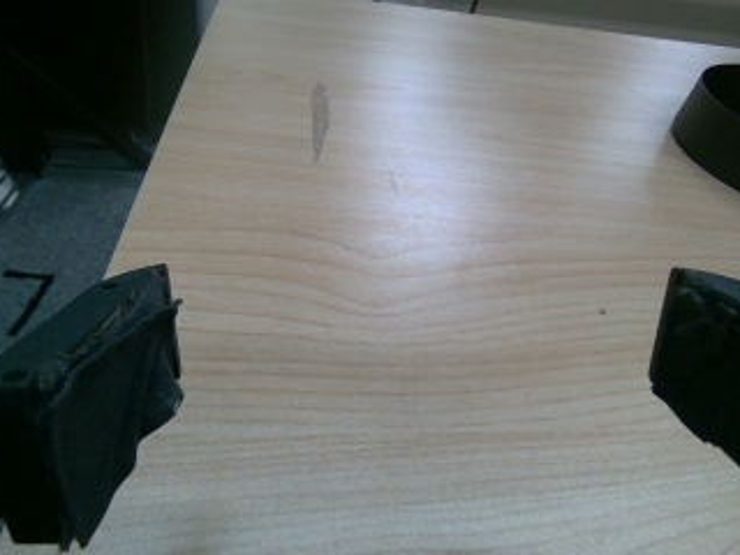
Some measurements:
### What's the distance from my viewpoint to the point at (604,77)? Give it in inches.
About 15 inches

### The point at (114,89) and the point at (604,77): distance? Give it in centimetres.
About 128 centimetres

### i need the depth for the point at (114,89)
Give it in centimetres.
About 129 centimetres

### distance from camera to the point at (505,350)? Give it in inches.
About 7 inches

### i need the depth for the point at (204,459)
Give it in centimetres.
About 13 centimetres

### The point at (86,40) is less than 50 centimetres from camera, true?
No

